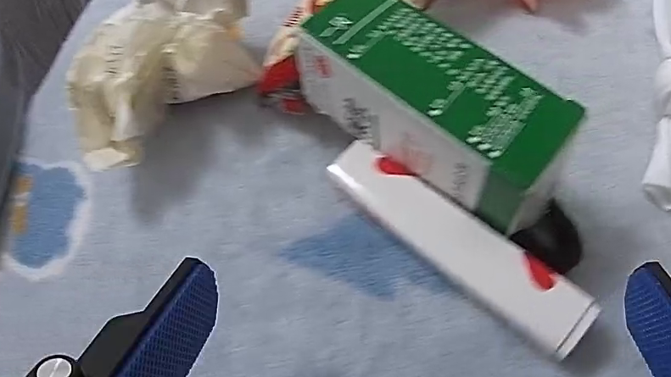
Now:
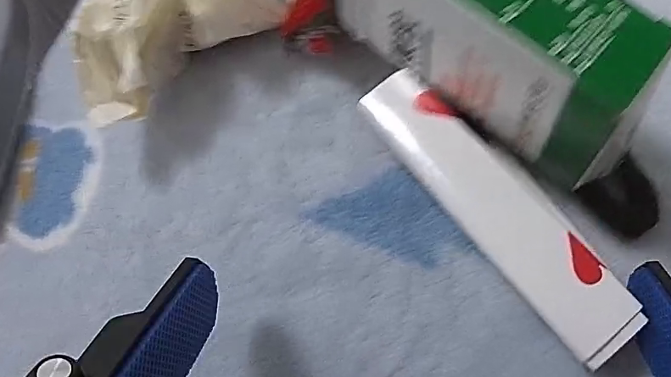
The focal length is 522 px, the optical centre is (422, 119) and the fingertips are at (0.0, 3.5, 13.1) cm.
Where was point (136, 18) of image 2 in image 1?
[129, 74]
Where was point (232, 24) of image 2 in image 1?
[214, 82]
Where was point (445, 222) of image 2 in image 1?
[400, 259]
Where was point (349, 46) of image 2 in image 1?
[314, 113]
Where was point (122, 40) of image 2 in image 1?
[116, 92]
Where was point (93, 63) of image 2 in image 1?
[87, 111]
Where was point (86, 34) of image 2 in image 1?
[80, 84]
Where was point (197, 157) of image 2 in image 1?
[183, 199]
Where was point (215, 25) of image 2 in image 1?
[199, 83]
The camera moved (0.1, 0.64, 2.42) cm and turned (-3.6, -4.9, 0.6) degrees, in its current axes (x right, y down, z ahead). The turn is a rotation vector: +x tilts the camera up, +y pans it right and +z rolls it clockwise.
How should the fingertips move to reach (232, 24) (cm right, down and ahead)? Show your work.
Match in image 1: (214, 82)
Lens distortion: too large to triangulate
Depth ≈ 15.6 cm
Right of the camera ≈ -6.0 cm
Down from the camera ≈ -3.0 cm
From the fingertips = (right, down, depth) − fingertips = (-6.0, -3.0, 15.6) − (0.0, 3.5, 13.1) = (-6.0, -6.5, 2.5) cm
Would closing now pinch that exact spot? no
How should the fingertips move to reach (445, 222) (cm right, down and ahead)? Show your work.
Match in image 1: (400, 259)
Lens distortion: small
Without the rotation = (400, 259) rotated by (3.6, 4.9, -0.6) degrees = (446, 224)
Parallax in y = 224 − 222 = 2 px, too small to triangulate
Depth ≈ 13.2 cm
Right of the camera = (x − centre x) × depth / focal length = (445 − 422) × 13.2 / 522 = 0.6 cm
Down from the camera = (y − centre y) × depth / focal length = (222 − 119) × 13.2 / 522 = 2.6 cm
From the fingertips = (right, down, depth) − fingertips = (0.6, 2.6, 13.2) − (0.0, 3.5, 13.1) = (0.6, -0.9, 0.1) cm
Would closing now pinch that exact spot? yes
